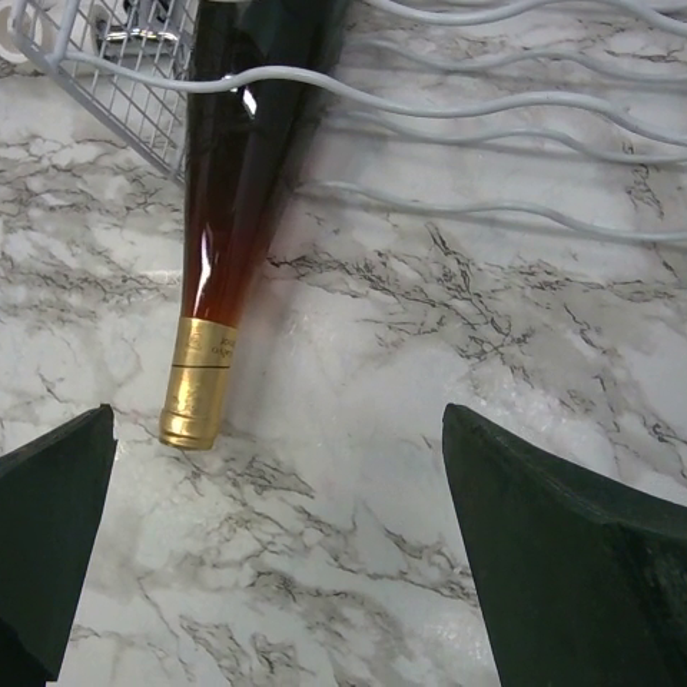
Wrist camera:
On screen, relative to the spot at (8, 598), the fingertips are higher.
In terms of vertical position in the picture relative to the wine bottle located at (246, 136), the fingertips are further down.
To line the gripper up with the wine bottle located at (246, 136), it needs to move 1.7 centimetres to the left.
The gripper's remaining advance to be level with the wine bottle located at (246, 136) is 15.9 centimetres.
